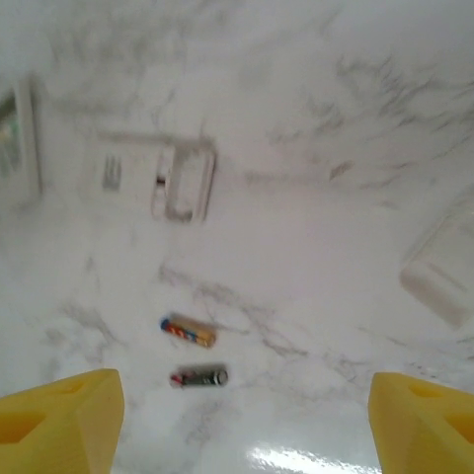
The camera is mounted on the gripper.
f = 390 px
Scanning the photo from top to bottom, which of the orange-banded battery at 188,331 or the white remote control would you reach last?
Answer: the orange-banded battery
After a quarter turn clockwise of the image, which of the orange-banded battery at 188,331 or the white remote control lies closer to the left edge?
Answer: the orange-banded battery
